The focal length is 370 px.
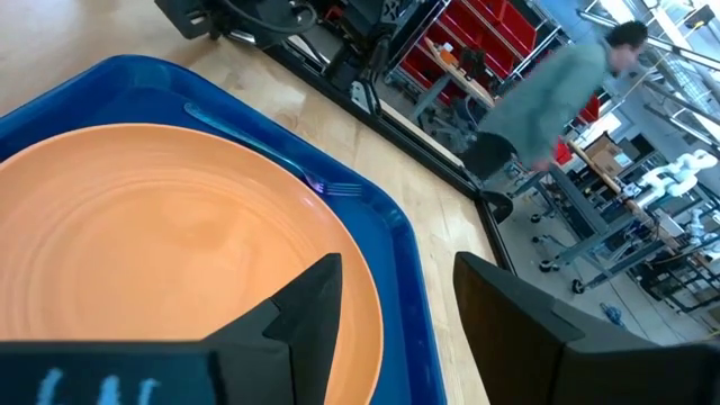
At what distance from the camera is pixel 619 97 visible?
4.390 meters

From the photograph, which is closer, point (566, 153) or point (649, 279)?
point (566, 153)

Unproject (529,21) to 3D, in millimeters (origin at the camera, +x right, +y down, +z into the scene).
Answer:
(1672, -1812, 3577)

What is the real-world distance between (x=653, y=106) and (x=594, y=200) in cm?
208.8

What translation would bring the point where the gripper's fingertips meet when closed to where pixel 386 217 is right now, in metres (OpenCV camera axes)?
(0.022, -0.003, 0.340)

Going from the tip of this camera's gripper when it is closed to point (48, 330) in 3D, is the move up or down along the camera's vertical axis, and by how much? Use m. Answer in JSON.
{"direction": "down", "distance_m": 0.040}

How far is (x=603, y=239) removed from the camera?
306.0cm

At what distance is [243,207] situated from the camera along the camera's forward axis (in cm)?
29.6

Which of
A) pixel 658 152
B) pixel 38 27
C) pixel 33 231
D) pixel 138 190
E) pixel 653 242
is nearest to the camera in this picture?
pixel 33 231

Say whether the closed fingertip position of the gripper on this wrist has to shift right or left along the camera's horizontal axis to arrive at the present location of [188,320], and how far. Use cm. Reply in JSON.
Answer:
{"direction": "left", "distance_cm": 11.3}

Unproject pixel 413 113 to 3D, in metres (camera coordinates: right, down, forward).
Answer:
(0.501, -0.868, 3.437)

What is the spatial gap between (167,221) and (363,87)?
470 mm

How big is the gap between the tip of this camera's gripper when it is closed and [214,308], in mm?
167

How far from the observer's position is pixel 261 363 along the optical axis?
0.047m

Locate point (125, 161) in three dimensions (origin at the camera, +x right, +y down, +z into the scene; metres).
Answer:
(-0.154, -0.029, 0.238)

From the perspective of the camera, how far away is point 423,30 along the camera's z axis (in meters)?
3.545

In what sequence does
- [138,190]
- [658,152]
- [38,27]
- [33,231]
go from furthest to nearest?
[658,152] → [38,27] → [138,190] → [33,231]

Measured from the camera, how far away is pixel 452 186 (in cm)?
71.9

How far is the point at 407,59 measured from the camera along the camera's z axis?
358.1 centimetres

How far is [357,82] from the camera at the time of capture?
63.7 cm

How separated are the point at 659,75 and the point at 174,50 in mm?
5461

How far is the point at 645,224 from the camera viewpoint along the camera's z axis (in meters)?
2.957

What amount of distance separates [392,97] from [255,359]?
3.855 m

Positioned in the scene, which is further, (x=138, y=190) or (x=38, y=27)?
(x=38, y=27)

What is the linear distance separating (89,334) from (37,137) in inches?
5.29

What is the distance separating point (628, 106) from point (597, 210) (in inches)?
83.44

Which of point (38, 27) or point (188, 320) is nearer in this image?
point (188, 320)
